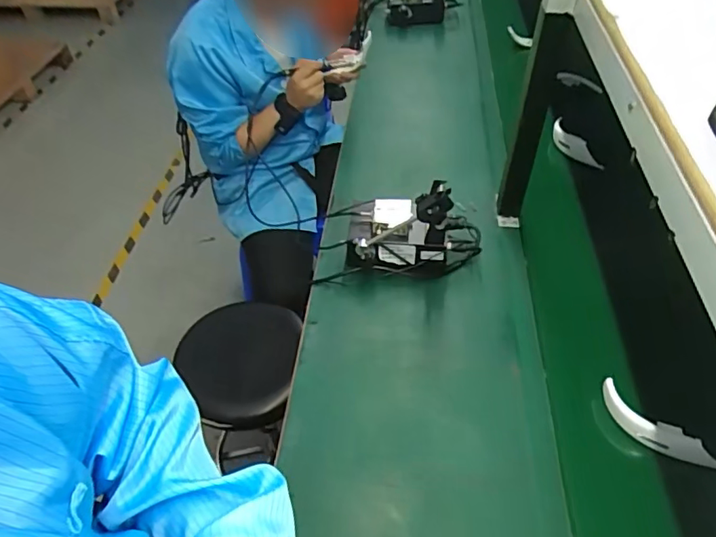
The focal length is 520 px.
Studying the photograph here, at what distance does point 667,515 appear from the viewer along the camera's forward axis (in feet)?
2.443

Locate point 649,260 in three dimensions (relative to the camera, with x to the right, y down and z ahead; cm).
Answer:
(63.6, -1.7, 114.1)

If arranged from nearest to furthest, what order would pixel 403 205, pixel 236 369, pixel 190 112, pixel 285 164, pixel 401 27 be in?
pixel 403 205 < pixel 236 369 < pixel 190 112 < pixel 285 164 < pixel 401 27

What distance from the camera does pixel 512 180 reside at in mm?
1074

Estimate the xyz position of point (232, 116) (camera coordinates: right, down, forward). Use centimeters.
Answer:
(-29.2, -35.2, 121.3)

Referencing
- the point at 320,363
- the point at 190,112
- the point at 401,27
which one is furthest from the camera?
the point at 401,27

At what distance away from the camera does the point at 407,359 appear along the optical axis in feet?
2.761

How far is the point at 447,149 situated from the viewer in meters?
1.425

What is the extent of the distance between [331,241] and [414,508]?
1.637 ft

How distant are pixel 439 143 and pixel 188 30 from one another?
0.691 meters

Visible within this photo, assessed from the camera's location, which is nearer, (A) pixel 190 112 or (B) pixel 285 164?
(A) pixel 190 112

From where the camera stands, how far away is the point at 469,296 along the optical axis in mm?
937

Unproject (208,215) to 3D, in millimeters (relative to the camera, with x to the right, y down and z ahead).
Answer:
(-617, -220, 2156)

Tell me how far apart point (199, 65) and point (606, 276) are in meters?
1.032

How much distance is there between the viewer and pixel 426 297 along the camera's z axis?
36.09 inches

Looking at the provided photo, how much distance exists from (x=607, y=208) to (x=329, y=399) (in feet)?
2.645

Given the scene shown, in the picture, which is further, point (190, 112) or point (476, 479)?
point (190, 112)

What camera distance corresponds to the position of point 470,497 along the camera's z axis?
68.7cm

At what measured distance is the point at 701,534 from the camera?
2.322 feet

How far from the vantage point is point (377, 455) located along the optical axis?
0.735 m

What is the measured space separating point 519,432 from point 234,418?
542 mm

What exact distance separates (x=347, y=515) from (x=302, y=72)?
2.949ft

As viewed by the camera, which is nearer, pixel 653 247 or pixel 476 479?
pixel 476 479
